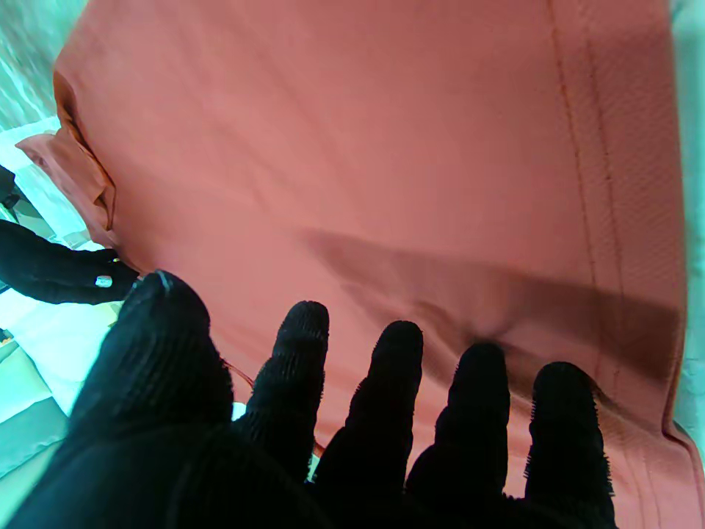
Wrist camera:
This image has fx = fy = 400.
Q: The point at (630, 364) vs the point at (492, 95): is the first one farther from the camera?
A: Yep.
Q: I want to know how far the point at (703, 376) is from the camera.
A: Approximately 0.119 m.
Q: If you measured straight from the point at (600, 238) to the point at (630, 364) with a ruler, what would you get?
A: Approximately 0.044 m.
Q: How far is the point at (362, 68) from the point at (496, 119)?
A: Approximately 0.042 m.
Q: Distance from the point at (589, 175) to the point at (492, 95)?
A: Approximately 0.030 m.
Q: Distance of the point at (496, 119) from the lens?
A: Approximately 0.105 m.
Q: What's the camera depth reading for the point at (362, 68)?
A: Approximately 0.119 m.
